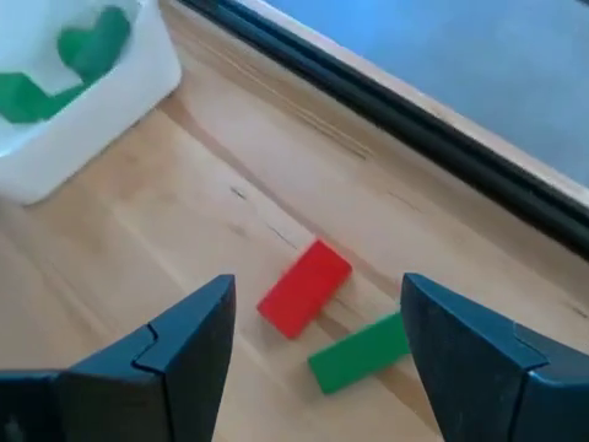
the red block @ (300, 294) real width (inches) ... 1.2
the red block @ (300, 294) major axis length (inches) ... 2.3
